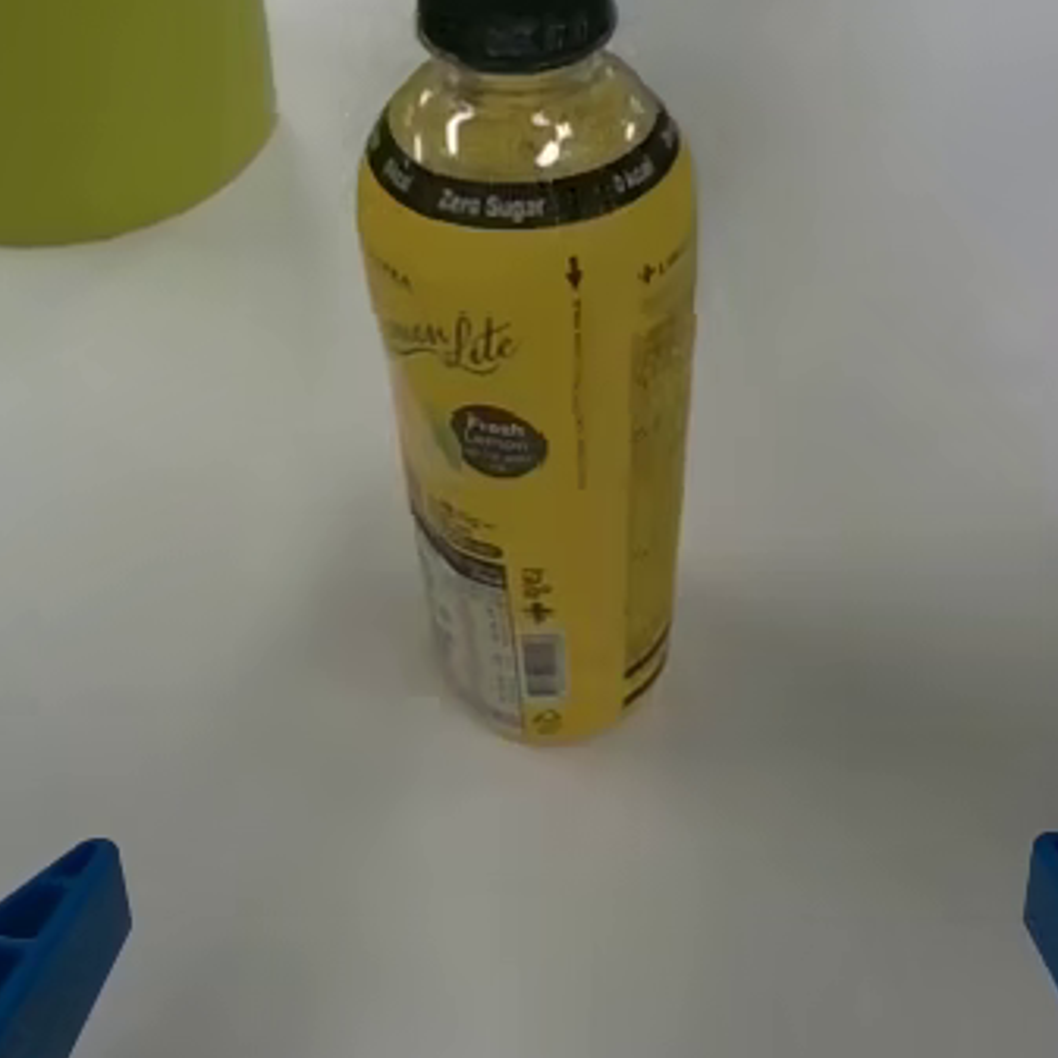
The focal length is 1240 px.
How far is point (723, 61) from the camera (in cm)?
54.0
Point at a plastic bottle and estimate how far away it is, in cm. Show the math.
Location: (519, 419)
Opposite edges: (372, 295), (695, 295)
Apparent span = 695 - 372 = 323 px
True span ~ 5.9 cm
Depth = focal length * true span / apparent span = 1240 * 5.9 / 323 = 22.7 cm
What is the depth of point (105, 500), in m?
0.380
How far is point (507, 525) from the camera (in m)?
0.252
